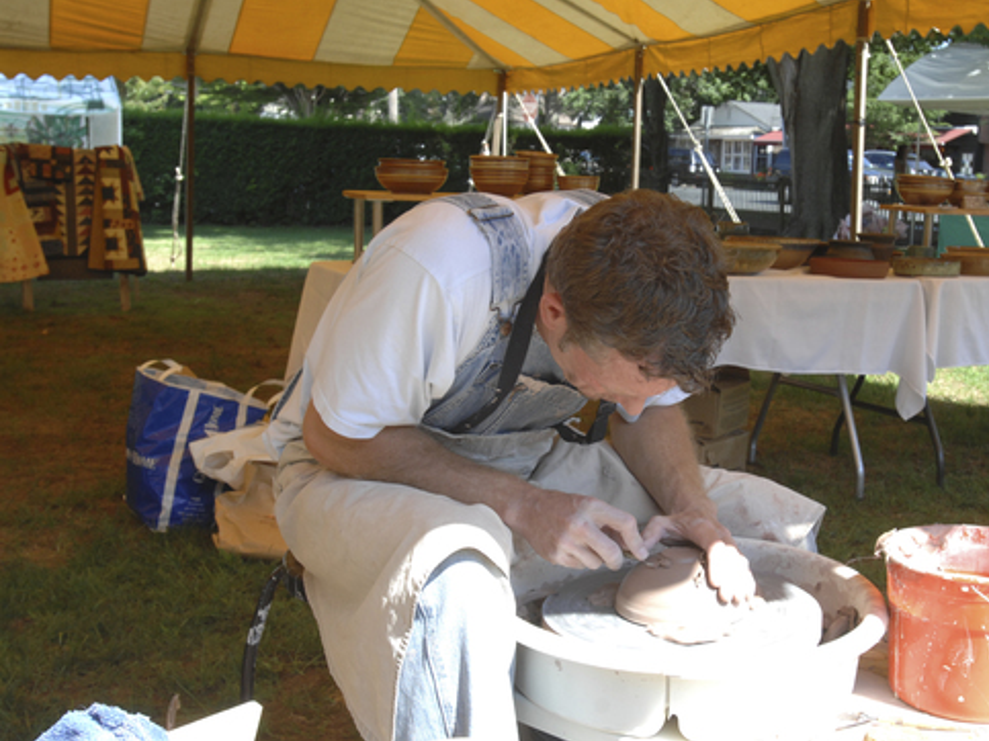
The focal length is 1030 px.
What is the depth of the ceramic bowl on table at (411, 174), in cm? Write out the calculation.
Endpoints: (375, 174), (447, 175)
Real size ≈ 33.5 cm
Apparent size = √((447 - 375)² + (175 - 174)²) = 72 px
Depth = focal length × real size / apparent size = 1030 × 33.5 / 72 = 479.2 cm
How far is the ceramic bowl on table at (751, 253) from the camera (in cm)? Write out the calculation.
Endpoints: (723, 247), (781, 247)
Real size ≈ 21.3 cm
Apparent size = 781 - 723 = 58 px
Depth = focal length × real size / apparent size = 1030 × 21.3 / 58 = 378.3 cm
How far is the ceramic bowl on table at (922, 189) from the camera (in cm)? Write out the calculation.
Endpoints: (897, 186), (953, 190)
Real size ≈ 26.7 cm
Apparent size = √((953 - 897)² + (190 - 186)²) = 56 px
Depth = focal length × real size / apparent size = 1030 × 26.7 / 56 = 491.1 cm
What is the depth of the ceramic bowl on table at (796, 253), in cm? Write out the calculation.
Endpoints: (773, 241), (821, 243)
Real size ≈ 19.5 cm
Apparent size = √((821 - 773)² + (243 - 241)²) = 48 px
Depth = focal length × real size / apparent size = 1030 × 19.5 / 48 = 418.4 cm
